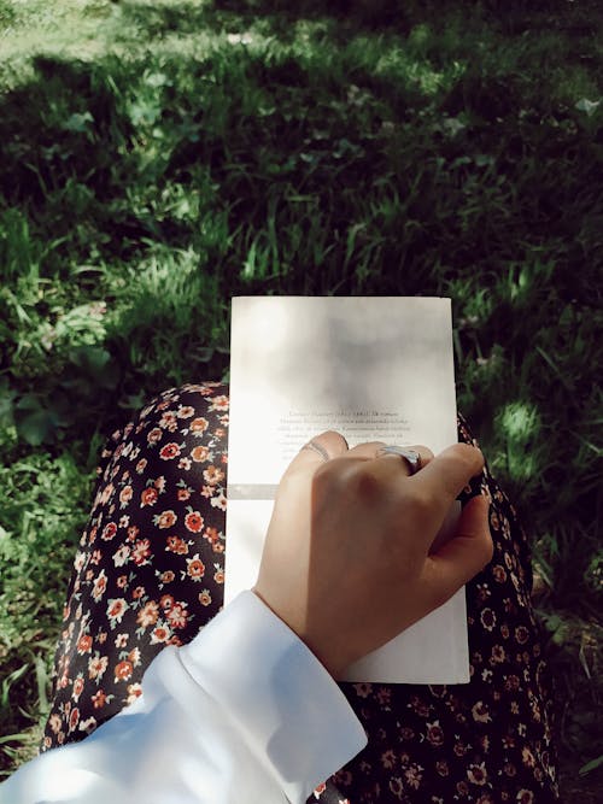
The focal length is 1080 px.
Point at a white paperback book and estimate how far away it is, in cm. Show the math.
Pixel: (355, 402)
Edge pixels: (311, 297), (394, 680)
Size in pixels = sqrt((394 - 311)^2 + (680 - 297)^2) = 392 px
Actual size: about 20.0 cm
Depth = focal length * actual size / size in pixels = 1080 * 20.0 / 392 = 55.1 cm
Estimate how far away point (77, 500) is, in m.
0.692
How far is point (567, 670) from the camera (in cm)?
66.0
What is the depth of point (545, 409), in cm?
72.8
